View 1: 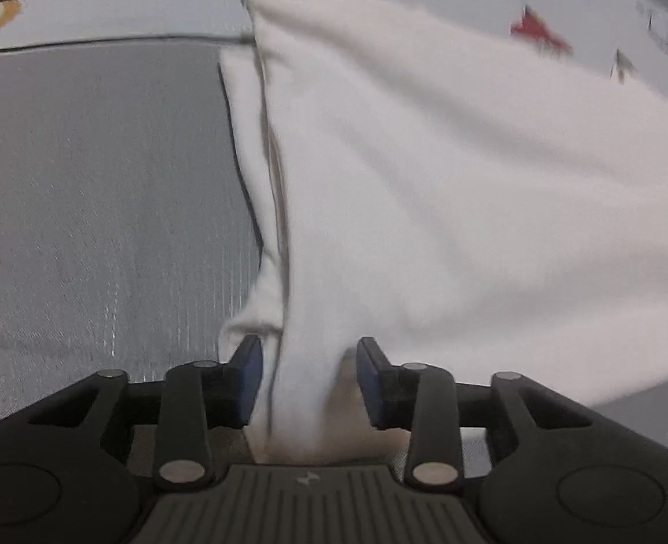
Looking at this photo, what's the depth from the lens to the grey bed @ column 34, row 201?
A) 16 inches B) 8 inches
B
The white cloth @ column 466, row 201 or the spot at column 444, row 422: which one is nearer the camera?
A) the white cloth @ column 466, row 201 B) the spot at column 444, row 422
B
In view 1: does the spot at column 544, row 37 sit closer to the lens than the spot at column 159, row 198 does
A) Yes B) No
B
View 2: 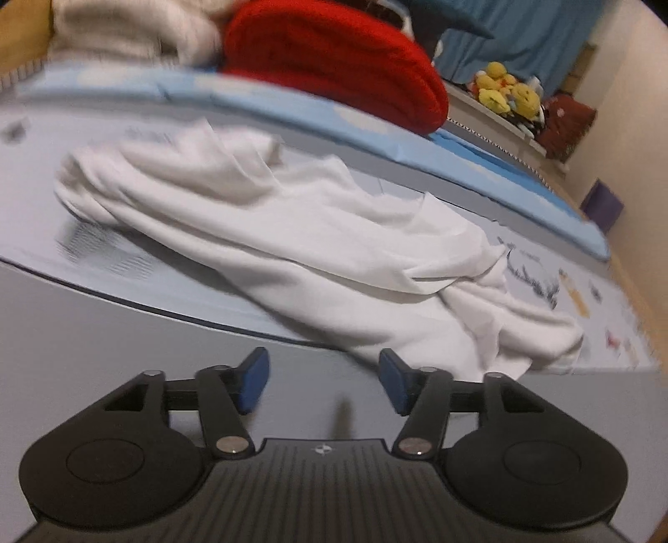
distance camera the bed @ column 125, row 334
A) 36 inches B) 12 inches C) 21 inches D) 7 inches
D
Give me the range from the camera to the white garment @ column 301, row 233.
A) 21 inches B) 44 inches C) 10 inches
C
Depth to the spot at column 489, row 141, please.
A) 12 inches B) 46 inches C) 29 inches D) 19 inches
B
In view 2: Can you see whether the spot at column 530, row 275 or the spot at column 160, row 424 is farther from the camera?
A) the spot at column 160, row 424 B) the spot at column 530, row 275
B
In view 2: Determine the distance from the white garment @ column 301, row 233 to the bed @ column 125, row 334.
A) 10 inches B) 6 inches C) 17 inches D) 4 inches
B
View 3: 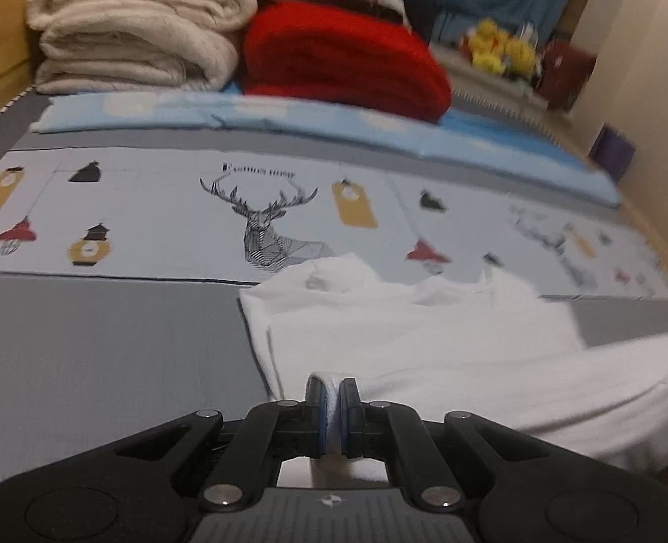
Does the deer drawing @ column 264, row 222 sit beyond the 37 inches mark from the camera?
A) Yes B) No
B
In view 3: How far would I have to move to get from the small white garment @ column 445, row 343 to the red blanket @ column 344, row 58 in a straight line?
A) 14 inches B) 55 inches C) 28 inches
C
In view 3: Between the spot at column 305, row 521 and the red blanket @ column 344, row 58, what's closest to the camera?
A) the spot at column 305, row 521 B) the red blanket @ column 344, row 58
A
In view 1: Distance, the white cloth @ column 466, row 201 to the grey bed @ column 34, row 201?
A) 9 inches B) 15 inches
A
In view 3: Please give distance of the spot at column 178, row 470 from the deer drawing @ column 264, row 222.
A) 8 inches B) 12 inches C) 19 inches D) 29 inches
C
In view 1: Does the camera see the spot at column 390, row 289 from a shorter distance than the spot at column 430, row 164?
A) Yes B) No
A
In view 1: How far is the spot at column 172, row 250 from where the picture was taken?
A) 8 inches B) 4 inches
A
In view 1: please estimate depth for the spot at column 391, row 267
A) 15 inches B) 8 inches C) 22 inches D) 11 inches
B
